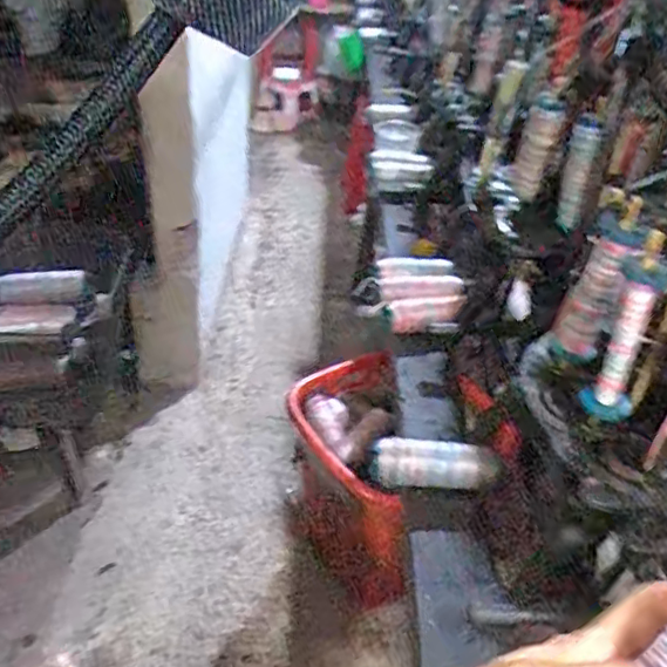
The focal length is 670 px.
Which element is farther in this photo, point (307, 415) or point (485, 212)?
point (307, 415)

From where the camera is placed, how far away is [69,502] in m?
1.439

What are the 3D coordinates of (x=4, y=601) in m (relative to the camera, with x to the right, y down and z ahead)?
(-0.660, 0.538, 1.352)

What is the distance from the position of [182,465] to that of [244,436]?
17.4cm

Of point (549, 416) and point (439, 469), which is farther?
point (439, 469)

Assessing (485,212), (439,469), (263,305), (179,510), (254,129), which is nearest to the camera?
(439,469)

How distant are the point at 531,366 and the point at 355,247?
144.5 cm

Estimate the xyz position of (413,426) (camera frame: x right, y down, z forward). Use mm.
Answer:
(107, 124, 904)

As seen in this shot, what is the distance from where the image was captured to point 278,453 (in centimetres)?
164.5

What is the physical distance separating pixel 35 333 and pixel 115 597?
61.6 cm

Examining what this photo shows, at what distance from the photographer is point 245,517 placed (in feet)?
4.905

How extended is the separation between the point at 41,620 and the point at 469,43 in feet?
4.637

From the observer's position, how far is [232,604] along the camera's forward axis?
52.09 inches

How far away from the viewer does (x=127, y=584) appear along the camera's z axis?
4.465ft

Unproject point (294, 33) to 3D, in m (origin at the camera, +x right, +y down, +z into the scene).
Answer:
(-0.144, -1.119, 2.509)

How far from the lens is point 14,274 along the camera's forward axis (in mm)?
1065

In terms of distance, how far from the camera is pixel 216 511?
1.502m

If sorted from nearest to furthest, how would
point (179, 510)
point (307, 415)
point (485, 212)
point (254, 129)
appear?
point (485, 212) < point (307, 415) < point (179, 510) < point (254, 129)

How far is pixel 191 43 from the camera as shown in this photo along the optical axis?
52.85 inches

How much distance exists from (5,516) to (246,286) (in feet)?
3.205

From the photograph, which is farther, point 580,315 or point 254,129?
point 254,129

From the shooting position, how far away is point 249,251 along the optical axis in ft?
7.405

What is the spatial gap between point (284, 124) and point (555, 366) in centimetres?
235.0
